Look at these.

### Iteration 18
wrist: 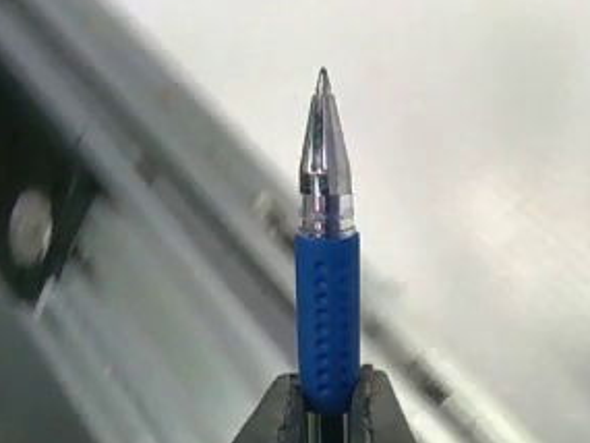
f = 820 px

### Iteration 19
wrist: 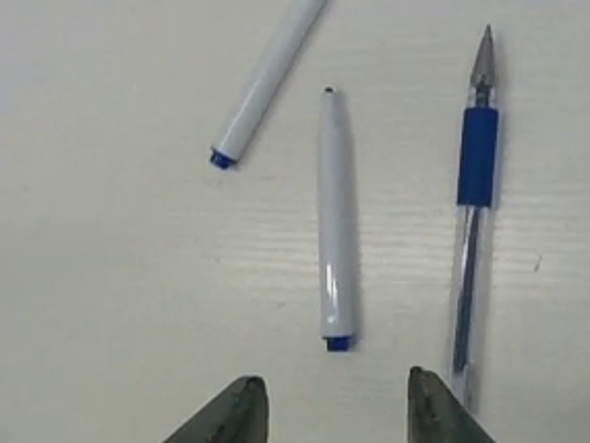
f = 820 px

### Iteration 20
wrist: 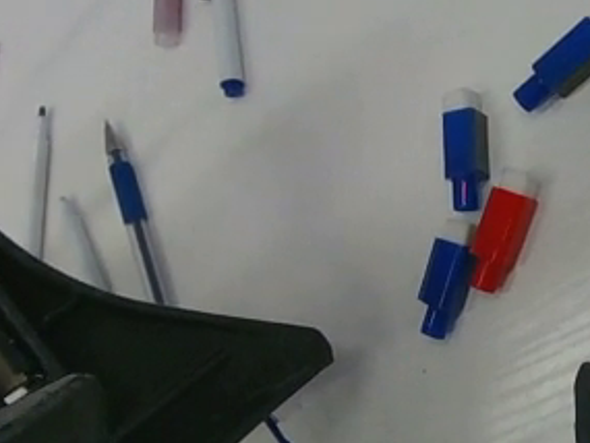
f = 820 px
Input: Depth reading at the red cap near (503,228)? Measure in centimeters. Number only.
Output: 25.7
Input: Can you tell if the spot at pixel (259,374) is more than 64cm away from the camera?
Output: nope
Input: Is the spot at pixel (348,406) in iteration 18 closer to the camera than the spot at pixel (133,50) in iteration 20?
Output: yep
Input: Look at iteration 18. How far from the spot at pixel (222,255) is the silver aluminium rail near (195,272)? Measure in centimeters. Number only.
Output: 1.5
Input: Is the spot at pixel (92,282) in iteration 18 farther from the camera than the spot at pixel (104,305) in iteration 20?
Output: yep
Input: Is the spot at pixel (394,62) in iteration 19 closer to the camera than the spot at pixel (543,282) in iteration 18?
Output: nope
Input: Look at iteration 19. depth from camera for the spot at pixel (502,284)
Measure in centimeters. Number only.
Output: 24.0
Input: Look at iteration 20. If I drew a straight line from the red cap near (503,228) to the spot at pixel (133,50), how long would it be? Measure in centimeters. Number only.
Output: 21.5
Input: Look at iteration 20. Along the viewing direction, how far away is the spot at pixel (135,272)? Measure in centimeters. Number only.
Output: 37.9
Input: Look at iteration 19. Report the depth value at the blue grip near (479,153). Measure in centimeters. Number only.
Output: 24.0
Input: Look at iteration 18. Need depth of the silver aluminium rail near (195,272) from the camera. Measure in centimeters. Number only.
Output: 28.2
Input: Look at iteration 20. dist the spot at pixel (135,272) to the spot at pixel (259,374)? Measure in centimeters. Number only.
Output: 13.7
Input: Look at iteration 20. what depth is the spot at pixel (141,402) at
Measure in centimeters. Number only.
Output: 24.0
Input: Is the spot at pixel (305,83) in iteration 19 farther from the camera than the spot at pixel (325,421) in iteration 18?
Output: yep
